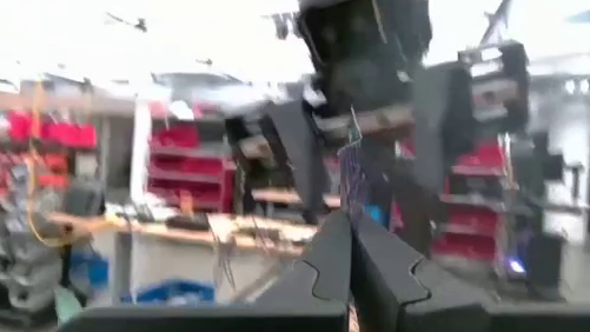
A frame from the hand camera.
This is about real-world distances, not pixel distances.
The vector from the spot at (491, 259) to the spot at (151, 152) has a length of 4.1 meters.
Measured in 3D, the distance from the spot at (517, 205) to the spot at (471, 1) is 2.0 meters.
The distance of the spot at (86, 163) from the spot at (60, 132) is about 0.3 meters.
